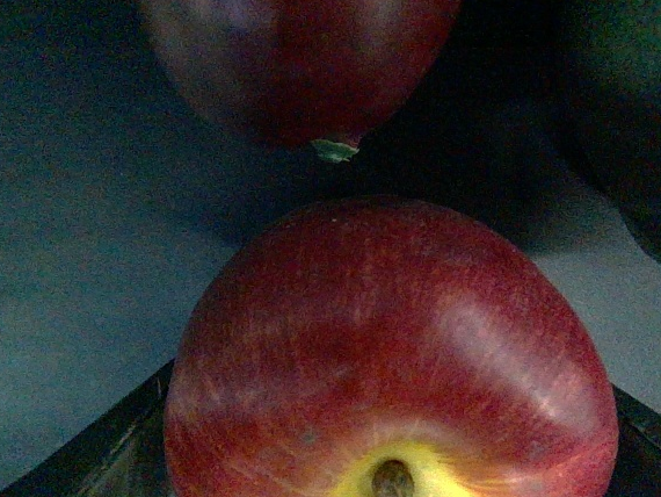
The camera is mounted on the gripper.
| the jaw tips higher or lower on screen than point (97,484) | Higher. |
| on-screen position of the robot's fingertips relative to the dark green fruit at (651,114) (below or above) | Below. |
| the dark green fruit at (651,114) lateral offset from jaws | 4.3cm to the right. |
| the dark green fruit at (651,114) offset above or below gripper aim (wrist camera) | 5.5cm up. |
